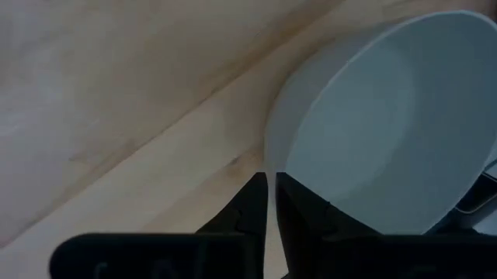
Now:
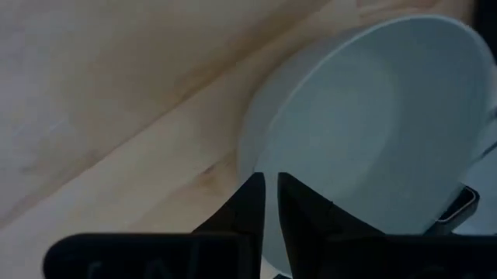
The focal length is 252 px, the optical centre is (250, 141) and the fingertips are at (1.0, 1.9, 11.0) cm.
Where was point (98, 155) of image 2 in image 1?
[135, 145]
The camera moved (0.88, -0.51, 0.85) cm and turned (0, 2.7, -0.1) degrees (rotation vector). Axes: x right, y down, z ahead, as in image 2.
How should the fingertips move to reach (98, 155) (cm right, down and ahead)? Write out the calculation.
Match in image 1: (135, 145)
Lens distortion: small, but the point shifts too little to triangulate reliably
Depth by eye ≈ 13.8 cm
Right of the camera = (x − centre x) × depth ÷ focal length = (98 − 250) × 13.8 ÷ 252 = -8.3 cm
Down from the camera = (y − centre y) × depth ÷ focal length = (155 − 141) × 13.8 ÷ 252 = 0.8 cm
From the fingertips = (right, down, depth) − fingertips = (-8.3, 0.8, 13.8) − (1.0, 1.9, 11.0) = (-9.3, -1.1, 2.8) cm
Would the fingertips close on that exact spot? no
